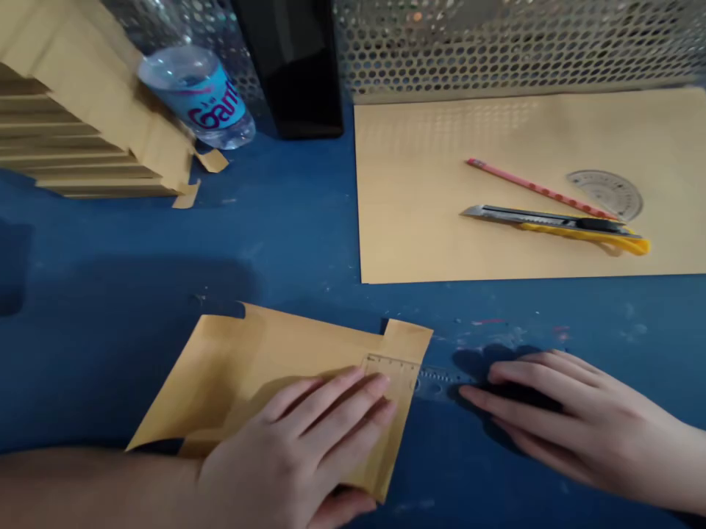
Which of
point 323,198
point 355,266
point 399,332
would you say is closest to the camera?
point 399,332

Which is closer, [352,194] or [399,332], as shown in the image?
[399,332]

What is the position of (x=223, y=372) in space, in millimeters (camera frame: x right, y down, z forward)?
(-117, 130, 215)

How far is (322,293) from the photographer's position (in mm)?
232

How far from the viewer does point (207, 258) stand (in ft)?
0.84

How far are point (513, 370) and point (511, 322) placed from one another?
0.06 metres

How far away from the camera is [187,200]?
0.27 m

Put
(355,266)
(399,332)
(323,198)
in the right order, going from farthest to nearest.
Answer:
(323,198) > (355,266) > (399,332)

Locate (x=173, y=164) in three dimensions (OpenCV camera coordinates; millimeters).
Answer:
(-194, -144, 262)

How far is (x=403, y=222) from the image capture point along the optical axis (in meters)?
0.25

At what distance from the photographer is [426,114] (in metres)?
0.29

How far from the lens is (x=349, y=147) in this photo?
11.30 inches

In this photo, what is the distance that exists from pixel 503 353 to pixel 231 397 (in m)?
0.25

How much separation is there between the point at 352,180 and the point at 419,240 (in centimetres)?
12.1

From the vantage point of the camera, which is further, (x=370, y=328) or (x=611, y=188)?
(x=611, y=188)

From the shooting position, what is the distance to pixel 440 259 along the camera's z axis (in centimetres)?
23.2

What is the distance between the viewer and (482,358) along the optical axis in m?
0.20

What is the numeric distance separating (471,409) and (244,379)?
19.9cm

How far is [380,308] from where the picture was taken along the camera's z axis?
0.22 metres

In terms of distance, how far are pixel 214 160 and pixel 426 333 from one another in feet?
1.14

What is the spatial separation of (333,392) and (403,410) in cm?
6.6

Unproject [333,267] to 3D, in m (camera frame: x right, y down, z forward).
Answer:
(-0.019, 0.004, 0.239)

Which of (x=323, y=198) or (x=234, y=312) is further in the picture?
(x=323, y=198)
